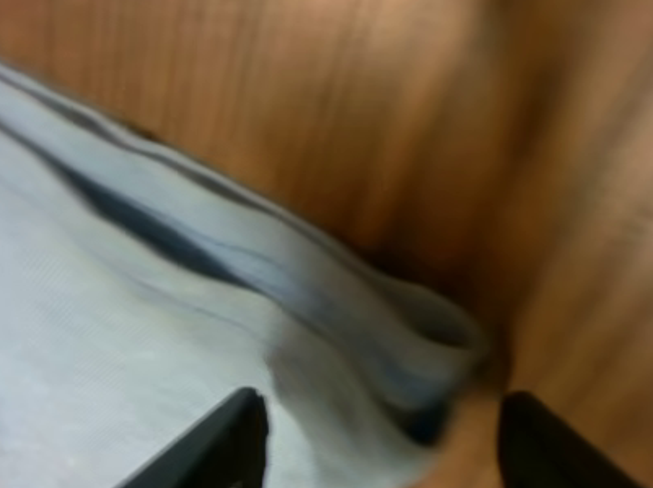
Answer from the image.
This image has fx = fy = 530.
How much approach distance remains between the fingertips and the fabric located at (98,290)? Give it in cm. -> 1.9 cm
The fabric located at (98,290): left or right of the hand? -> left
